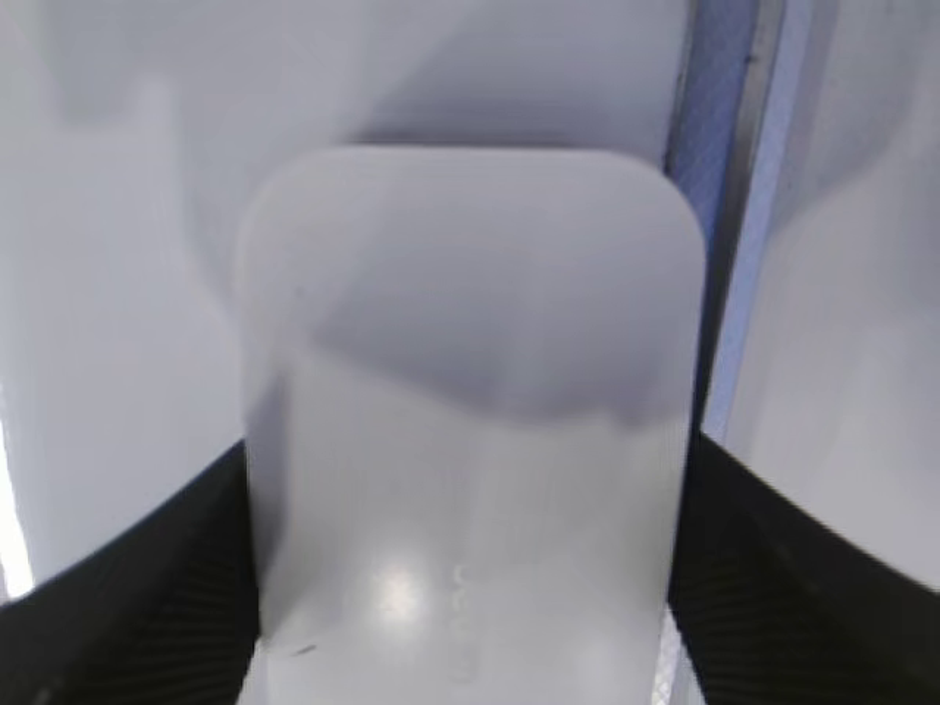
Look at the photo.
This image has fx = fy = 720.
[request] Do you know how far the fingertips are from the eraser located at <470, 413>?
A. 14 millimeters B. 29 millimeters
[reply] B
